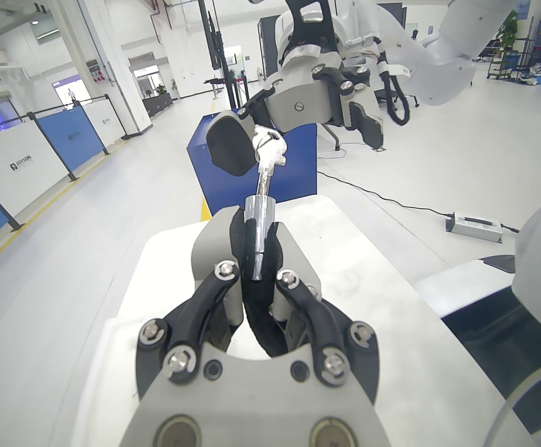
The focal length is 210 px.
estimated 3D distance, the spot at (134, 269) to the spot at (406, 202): 7 ft
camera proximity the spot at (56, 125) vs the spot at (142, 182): The spot at (142, 182)
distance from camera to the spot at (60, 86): 13 ft
